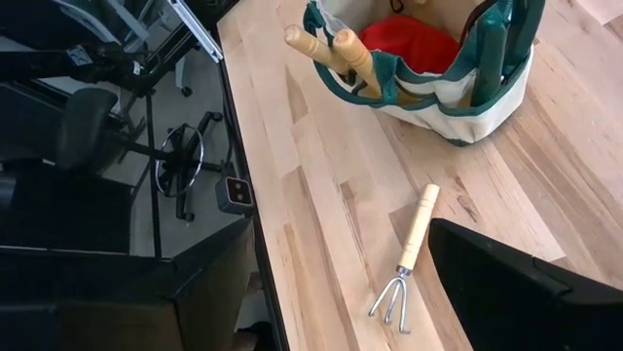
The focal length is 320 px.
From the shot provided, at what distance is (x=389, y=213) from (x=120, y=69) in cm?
70.6

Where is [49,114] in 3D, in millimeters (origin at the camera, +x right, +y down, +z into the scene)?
(-1844, -423, 2142)

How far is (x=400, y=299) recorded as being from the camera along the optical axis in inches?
13.39

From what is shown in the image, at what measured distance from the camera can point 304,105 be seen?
1.579 feet

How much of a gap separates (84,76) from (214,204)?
3.962ft

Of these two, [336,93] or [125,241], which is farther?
[125,241]

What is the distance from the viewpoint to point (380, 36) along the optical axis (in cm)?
33.3

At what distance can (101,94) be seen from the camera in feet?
4.58

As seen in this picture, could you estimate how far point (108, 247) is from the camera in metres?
2.14

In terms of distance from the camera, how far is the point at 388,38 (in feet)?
1.08

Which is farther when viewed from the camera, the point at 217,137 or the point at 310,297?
the point at 217,137

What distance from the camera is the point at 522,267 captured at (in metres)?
0.07

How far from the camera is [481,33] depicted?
0.617ft

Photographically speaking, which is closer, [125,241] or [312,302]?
[312,302]

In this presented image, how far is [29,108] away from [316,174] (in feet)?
8.34

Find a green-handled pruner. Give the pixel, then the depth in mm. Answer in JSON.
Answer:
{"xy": [492, 49], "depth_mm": 194}

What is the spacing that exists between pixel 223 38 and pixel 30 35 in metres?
2.11

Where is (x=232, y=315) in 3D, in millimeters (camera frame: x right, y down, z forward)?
(-23, 38, 86)
